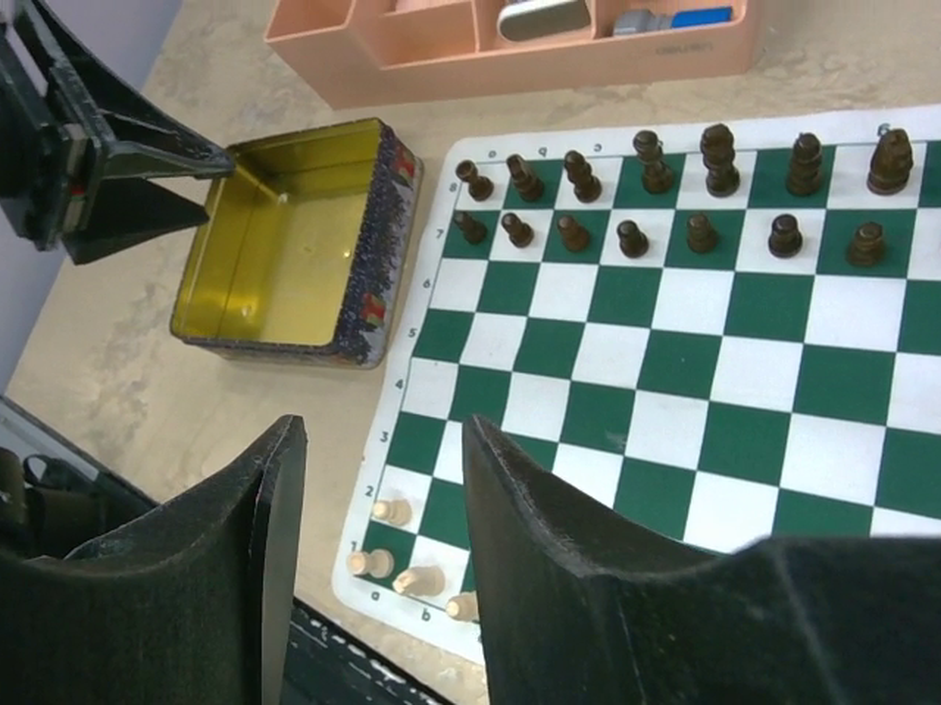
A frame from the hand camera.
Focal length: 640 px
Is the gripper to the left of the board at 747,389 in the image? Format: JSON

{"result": true}

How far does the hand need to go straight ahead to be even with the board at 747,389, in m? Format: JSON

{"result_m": 0.109}

